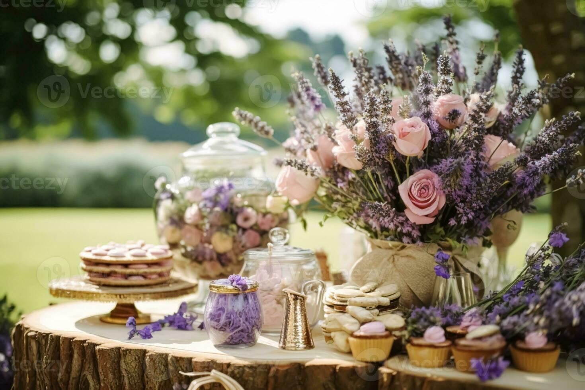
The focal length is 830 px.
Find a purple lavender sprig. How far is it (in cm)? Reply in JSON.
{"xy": [168, 320], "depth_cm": 115.2}
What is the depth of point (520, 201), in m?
1.136
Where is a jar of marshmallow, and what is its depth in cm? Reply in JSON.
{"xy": [282, 276], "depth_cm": 111.8}
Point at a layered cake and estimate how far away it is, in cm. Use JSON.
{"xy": [127, 264], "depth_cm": 118.1}
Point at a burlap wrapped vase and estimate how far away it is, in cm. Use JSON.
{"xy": [409, 268], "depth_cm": 110.0}
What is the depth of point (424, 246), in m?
1.111
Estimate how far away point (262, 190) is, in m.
1.302
